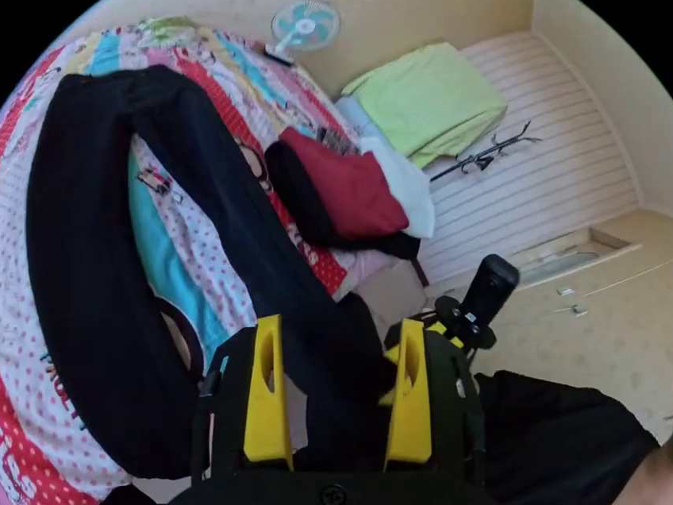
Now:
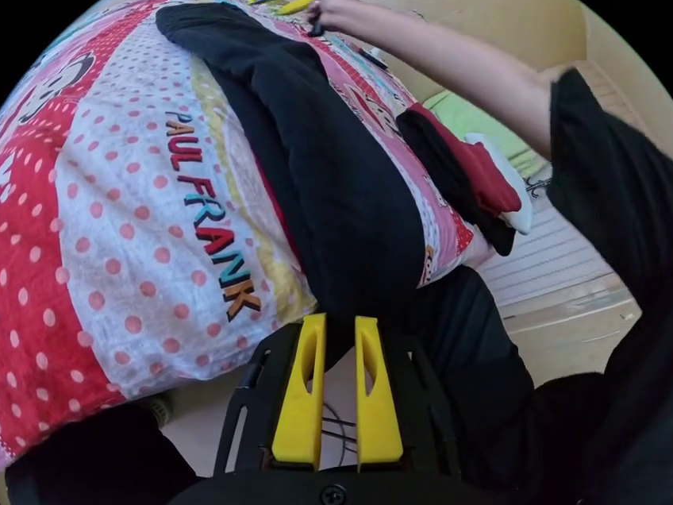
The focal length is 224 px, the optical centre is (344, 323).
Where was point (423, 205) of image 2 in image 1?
hidden
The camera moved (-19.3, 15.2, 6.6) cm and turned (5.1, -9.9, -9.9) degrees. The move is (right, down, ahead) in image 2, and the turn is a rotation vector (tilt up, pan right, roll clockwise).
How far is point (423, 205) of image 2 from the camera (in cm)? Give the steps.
In image 1: hidden, so can't triangulate
Estimated depth ≈ 32.5 cm
